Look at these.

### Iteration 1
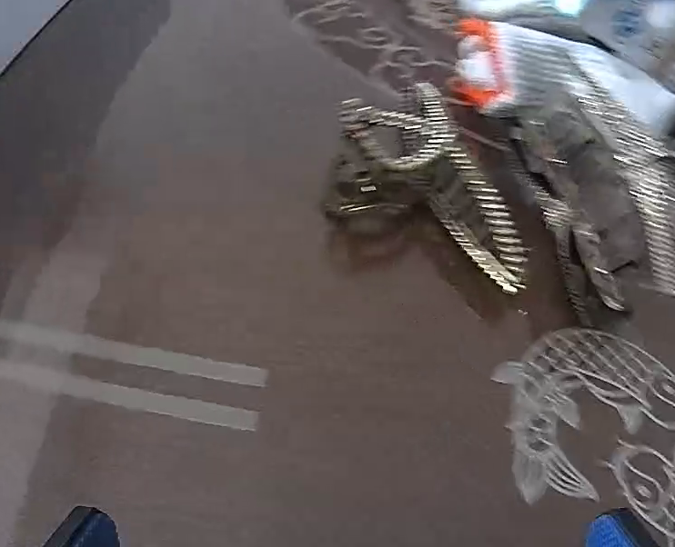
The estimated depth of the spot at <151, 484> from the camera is 0.135 m.

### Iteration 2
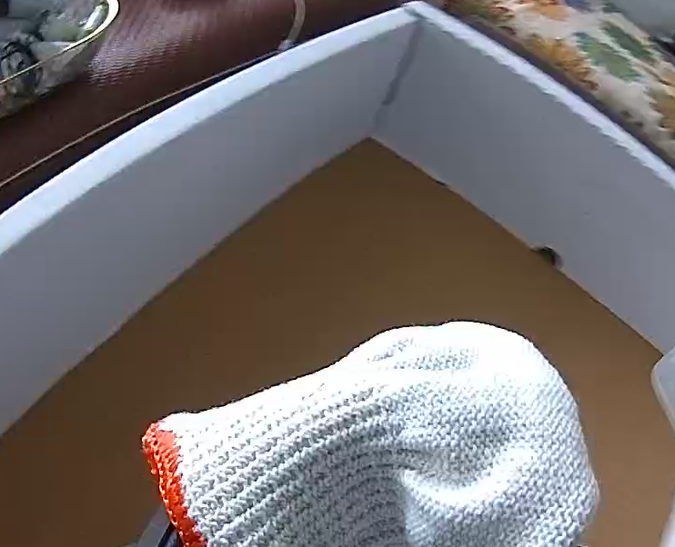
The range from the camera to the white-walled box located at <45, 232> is 0.164 m.
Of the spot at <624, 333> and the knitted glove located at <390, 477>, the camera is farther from the spot at <624, 333>.
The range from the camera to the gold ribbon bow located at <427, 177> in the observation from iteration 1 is 0.184 m.
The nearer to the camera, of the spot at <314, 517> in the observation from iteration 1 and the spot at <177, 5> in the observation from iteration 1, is the spot at <314, 517> in the observation from iteration 1.
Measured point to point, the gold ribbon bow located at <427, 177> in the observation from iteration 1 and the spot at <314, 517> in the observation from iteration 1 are 0.113 m apart.
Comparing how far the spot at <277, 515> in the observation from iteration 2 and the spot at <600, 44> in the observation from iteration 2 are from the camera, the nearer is the spot at <277, 515> in the observation from iteration 2.
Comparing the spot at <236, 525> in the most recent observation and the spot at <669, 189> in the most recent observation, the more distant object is the spot at <669, 189> in the most recent observation.
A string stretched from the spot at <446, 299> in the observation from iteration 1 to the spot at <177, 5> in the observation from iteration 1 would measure 0.224 m.
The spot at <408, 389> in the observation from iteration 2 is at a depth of 0.099 m.
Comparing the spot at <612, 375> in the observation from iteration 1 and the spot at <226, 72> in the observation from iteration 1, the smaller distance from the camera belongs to the spot at <612, 375> in the observation from iteration 1.
